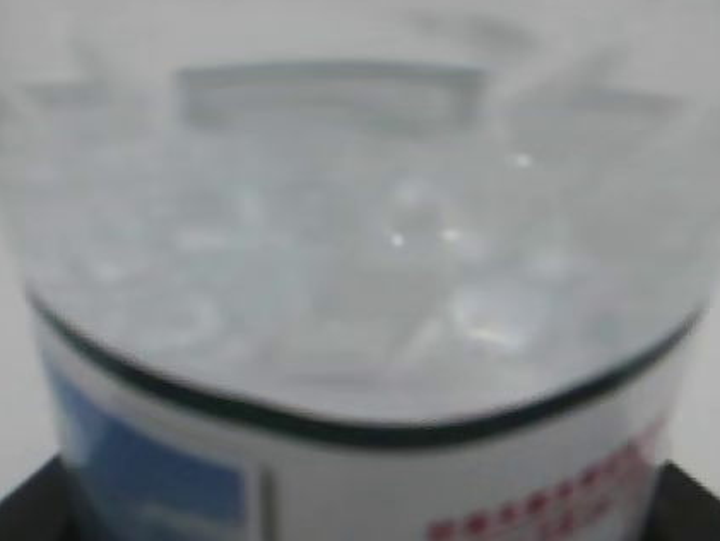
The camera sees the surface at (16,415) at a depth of 34 centimetres.
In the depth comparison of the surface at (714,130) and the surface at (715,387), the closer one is the surface at (715,387).
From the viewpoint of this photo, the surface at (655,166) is 40 centimetres away.
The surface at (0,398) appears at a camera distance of 35 centimetres.
